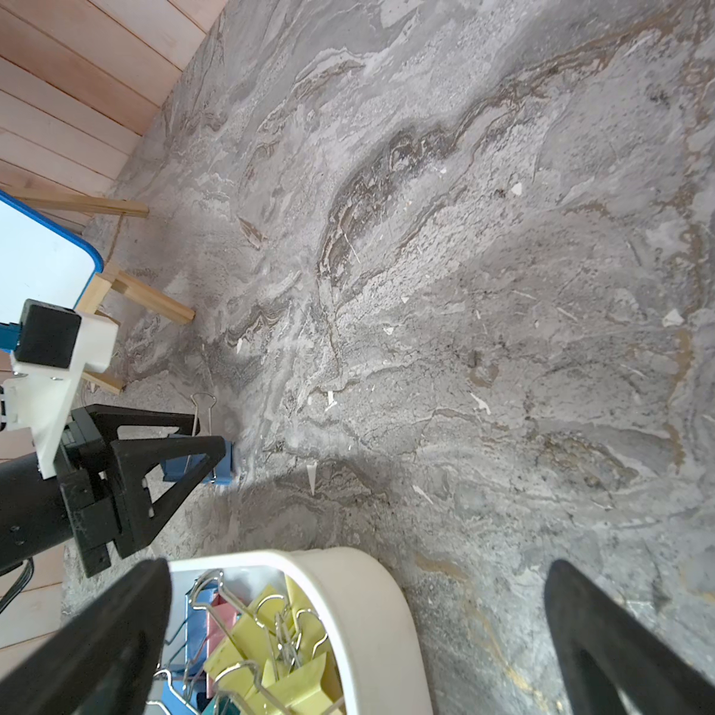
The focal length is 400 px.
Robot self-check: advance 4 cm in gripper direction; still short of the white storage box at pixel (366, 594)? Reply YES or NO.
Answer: YES
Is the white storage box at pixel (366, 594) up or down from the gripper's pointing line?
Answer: down
